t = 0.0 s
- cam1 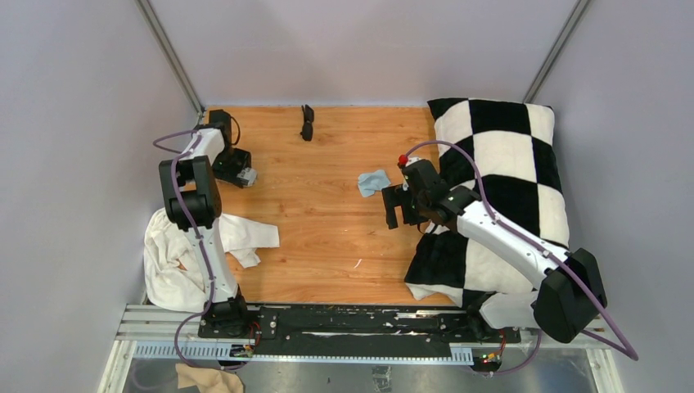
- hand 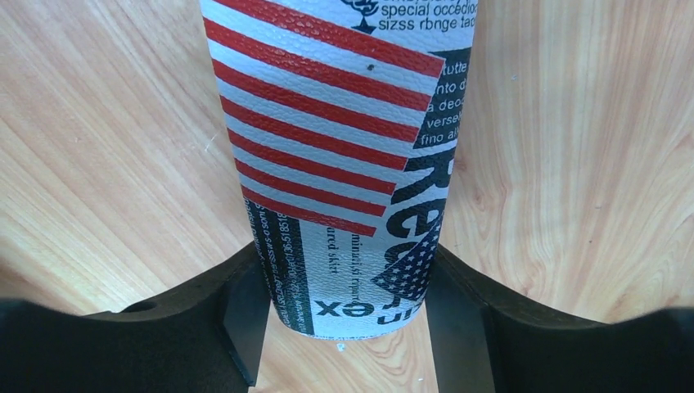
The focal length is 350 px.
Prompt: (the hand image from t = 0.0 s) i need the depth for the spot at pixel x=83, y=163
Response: 12.0 cm

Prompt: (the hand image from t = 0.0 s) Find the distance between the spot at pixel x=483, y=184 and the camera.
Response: 14.8 cm

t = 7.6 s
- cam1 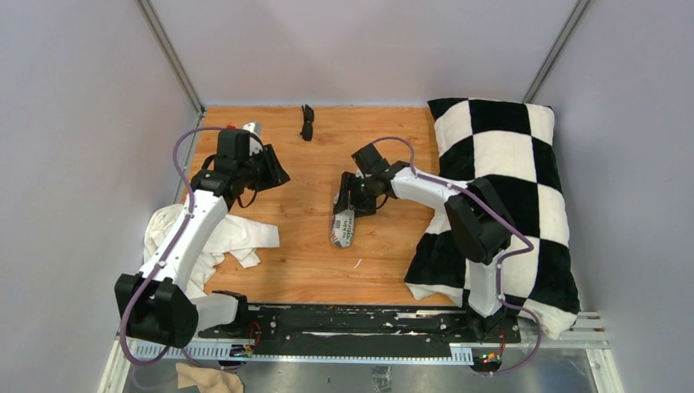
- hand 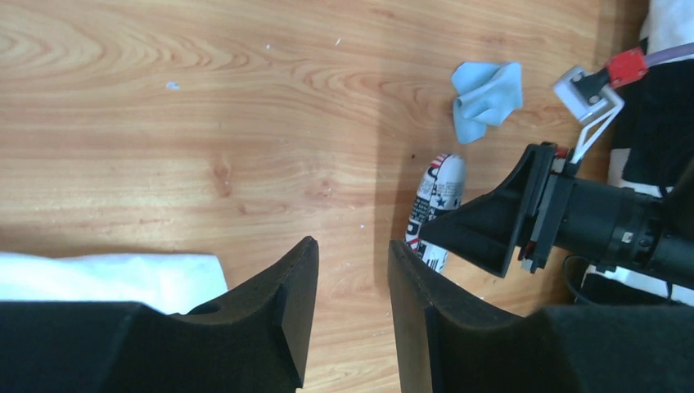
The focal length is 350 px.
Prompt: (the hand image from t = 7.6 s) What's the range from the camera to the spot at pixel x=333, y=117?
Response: 32.7 cm

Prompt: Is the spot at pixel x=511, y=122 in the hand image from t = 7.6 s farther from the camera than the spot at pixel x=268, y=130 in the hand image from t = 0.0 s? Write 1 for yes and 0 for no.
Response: 1

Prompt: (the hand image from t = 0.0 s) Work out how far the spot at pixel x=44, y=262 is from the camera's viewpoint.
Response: 14.5 cm

